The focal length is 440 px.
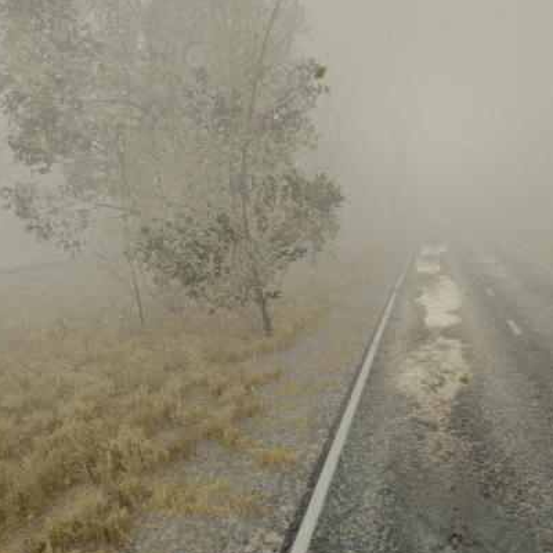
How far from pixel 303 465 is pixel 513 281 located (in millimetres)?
15364

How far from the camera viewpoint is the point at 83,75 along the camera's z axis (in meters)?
14.1

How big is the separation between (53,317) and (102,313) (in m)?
2.01

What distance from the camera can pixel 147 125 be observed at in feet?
44.9

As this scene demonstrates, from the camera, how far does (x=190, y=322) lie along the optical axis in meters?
15.1

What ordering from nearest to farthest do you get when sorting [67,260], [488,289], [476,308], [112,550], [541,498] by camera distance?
1. [541,498]
2. [112,550]
3. [476,308]
4. [488,289]
5. [67,260]

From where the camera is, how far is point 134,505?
5.64m

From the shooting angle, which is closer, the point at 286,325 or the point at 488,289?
the point at 286,325

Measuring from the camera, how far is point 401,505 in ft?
16.2

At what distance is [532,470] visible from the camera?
519 centimetres

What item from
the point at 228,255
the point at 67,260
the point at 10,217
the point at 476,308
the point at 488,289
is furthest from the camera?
the point at 10,217

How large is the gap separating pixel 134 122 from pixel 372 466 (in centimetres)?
1076

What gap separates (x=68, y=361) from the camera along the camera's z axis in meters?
12.3

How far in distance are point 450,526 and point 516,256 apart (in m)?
25.9

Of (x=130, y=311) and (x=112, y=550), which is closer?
(x=112, y=550)

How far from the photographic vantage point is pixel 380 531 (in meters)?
4.56

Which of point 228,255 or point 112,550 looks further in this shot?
point 228,255

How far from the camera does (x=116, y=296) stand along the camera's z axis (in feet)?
66.2

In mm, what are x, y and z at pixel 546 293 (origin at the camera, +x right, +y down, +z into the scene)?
(9871, 649, 15229)

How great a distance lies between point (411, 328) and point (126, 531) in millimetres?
9182

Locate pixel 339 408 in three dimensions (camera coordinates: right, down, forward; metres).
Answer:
(1.20, 2.48, 8.03)

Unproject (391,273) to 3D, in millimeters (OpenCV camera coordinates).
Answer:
(6628, -132, 24655)
